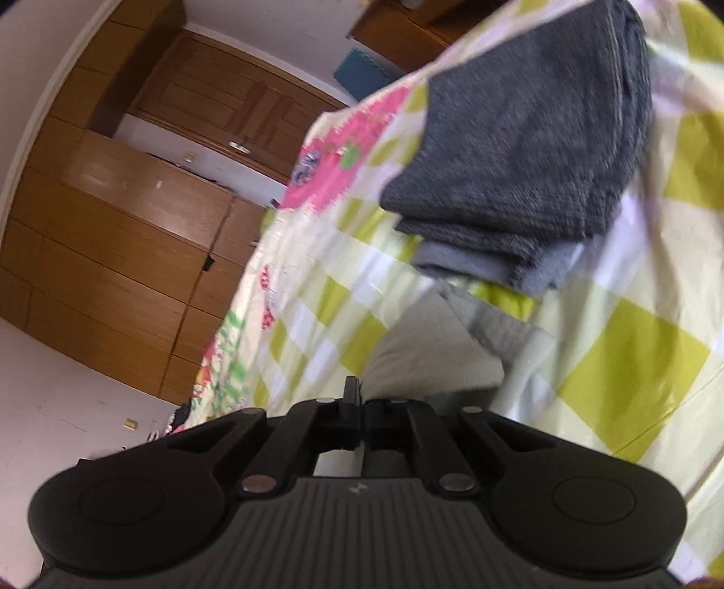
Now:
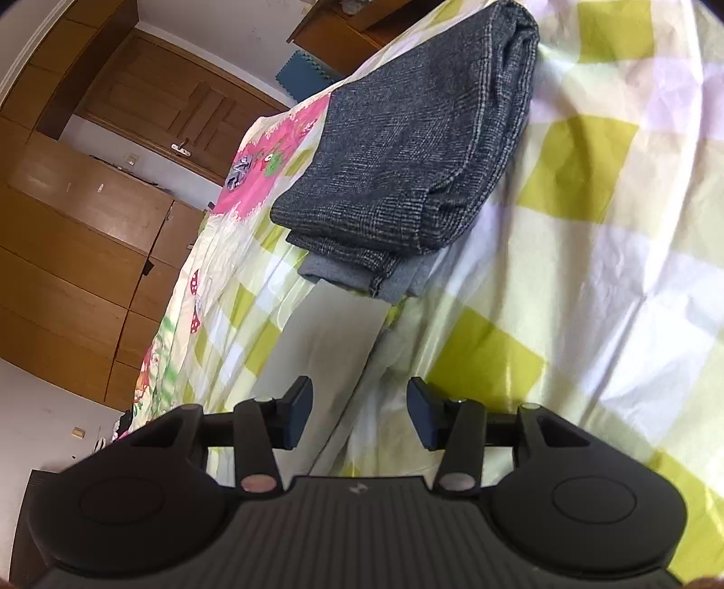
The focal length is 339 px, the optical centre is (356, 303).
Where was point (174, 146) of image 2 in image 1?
[233, 144]
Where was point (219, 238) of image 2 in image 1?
[292, 232]
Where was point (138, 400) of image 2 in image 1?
[198, 395]
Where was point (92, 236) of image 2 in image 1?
[151, 232]
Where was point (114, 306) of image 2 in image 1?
[173, 300]
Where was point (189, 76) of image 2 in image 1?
[244, 75]
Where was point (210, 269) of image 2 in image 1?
[284, 263]
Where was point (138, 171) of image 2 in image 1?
[197, 168]
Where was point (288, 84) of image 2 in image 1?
[346, 82]
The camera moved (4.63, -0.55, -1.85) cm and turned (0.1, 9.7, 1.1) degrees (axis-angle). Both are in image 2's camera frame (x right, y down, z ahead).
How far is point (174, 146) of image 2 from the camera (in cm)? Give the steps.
Match in image 1: (233, 144)
Lens distortion: too large to triangulate
Depth ≈ 217.6 cm
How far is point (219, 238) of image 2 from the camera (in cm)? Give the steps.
Match in image 1: (292, 232)
Lens distortion: too large to triangulate
Depth ≈ 69.3 cm
